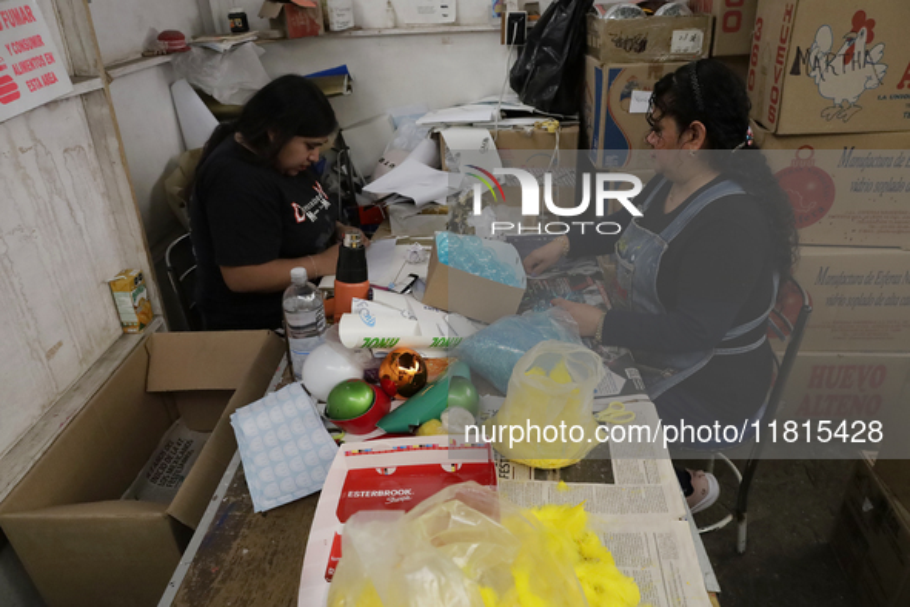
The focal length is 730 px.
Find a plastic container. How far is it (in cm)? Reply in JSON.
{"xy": [302, 319], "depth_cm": 162.7}
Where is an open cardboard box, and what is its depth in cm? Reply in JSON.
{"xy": [475, 287], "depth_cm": 172.8}
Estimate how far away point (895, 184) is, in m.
2.260
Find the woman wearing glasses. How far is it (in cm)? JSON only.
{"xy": [693, 261], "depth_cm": 171.0}
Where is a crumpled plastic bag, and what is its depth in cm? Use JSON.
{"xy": [513, 342], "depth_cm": 158.1}
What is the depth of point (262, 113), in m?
2.008
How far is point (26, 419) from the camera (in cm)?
166.0
